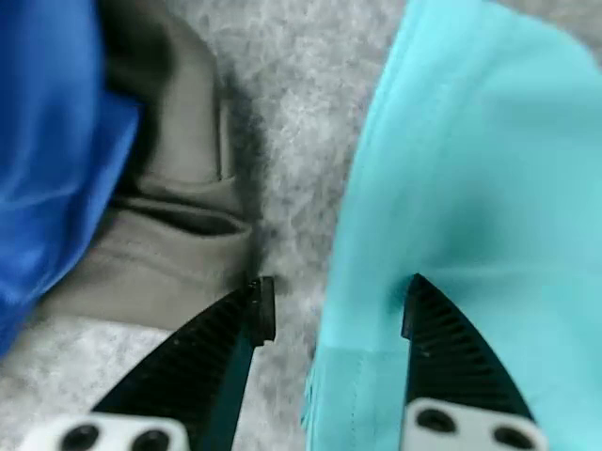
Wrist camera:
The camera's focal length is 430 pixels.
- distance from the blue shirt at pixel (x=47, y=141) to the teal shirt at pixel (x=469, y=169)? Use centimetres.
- That's roughly 8.9 cm.
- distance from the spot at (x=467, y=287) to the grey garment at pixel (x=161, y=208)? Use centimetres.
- That's roughly 8.5 cm.
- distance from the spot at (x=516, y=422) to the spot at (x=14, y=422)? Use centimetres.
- That's roughly 16.8 cm.
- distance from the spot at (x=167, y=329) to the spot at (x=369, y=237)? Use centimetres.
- That's roughly 6.3 cm.
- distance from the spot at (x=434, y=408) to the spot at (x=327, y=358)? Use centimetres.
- That's roughly 5.6 cm.
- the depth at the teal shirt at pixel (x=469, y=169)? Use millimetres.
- 104 mm, roughly.
